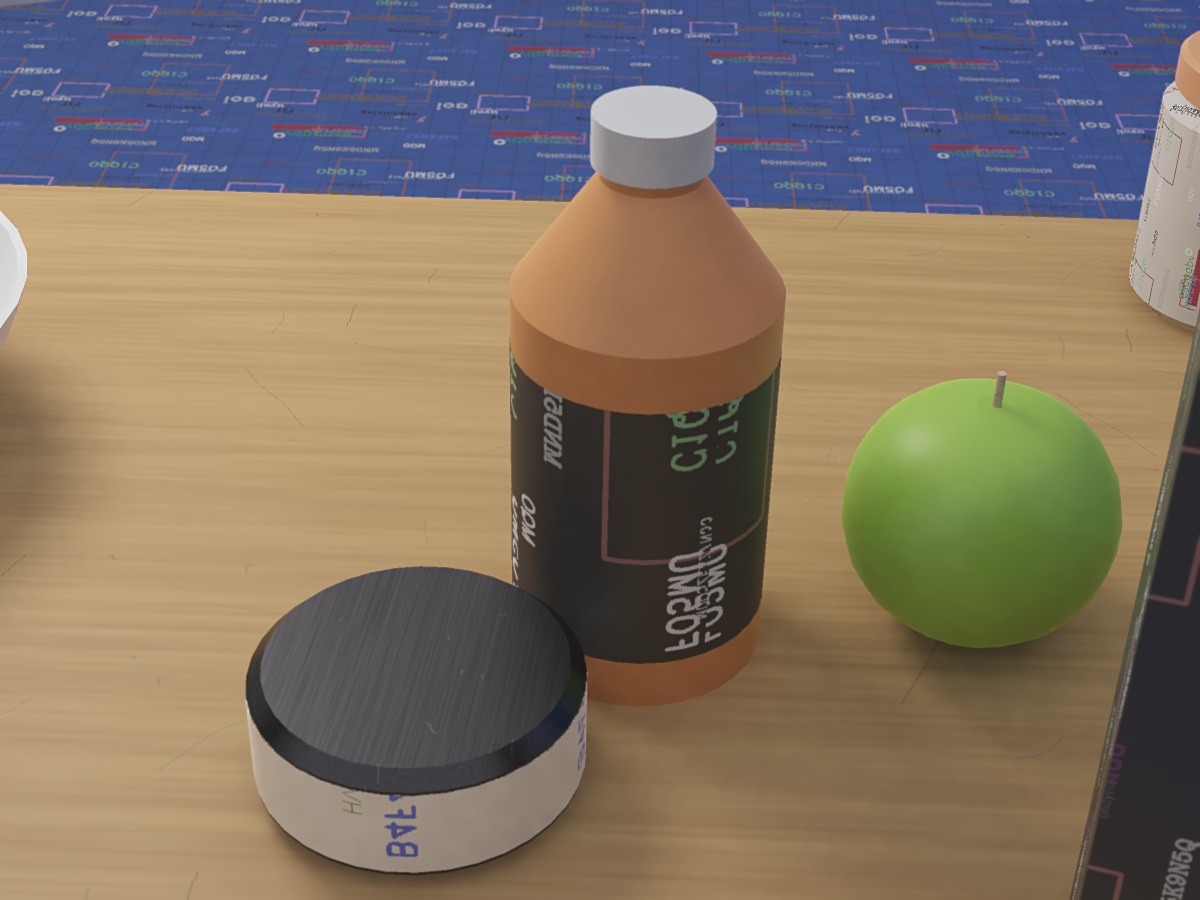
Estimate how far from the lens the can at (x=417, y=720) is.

46.3 cm

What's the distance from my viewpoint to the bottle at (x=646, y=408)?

46.7 cm

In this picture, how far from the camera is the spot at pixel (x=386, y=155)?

292.7 cm

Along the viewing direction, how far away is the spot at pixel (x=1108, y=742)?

40.1 cm

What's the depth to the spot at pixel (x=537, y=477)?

49.4 cm

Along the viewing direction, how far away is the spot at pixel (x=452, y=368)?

66.2 cm

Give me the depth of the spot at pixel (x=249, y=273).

71.5 cm

